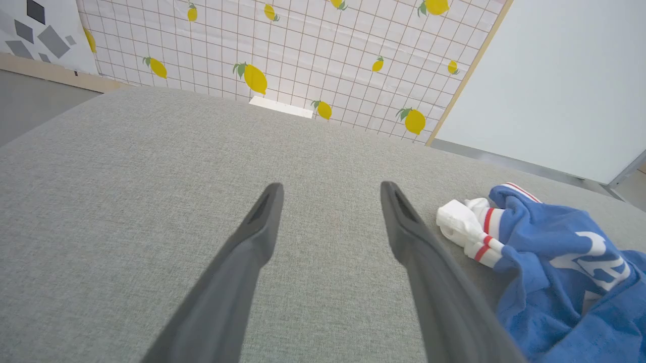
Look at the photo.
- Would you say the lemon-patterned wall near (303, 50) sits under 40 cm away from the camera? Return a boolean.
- False
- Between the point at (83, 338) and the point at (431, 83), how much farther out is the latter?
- ~69.0 cm
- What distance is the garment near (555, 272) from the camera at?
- ~18.6 cm
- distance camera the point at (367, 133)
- ~41.3 cm
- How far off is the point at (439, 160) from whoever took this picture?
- ~38.7 cm
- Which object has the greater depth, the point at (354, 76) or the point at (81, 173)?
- The point at (354, 76)
